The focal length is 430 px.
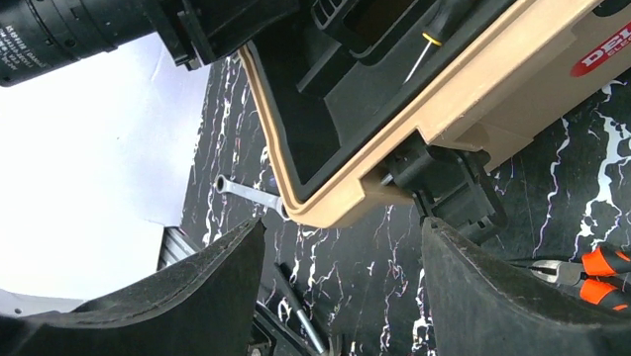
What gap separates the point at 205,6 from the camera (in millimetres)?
287

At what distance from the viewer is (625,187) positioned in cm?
28.8

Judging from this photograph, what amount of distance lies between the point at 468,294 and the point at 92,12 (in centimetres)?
27.3

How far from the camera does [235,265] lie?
0.363 feet

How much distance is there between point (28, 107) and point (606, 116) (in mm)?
785

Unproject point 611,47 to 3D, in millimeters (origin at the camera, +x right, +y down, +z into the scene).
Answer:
(180, -79, 245)

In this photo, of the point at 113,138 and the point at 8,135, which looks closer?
the point at 8,135

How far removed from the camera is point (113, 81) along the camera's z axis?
763mm

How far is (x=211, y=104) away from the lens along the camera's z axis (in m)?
0.811

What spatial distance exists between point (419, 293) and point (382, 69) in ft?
0.749

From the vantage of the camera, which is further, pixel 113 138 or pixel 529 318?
pixel 113 138

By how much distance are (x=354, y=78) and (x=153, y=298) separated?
27.6 cm

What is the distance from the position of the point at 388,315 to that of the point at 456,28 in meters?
0.303

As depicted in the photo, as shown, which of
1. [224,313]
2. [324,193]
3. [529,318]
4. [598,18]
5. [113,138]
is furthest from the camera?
[113,138]

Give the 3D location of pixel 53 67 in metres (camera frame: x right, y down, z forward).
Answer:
(-0.169, -0.072, 0.288)

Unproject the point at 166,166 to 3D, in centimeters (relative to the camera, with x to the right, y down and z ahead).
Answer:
(-28.8, -2.3, 86.2)

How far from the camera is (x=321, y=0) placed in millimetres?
289

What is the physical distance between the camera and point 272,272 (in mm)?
614

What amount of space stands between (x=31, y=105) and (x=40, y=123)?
3.0 centimetres

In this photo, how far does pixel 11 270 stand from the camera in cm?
76.1

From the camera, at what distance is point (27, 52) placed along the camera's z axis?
27.1 cm

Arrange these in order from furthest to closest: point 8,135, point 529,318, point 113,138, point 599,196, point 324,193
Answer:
point 113,138 > point 8,135 > point 599,196 > point 324,193 > point 529,318

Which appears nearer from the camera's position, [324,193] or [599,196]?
[324,193]
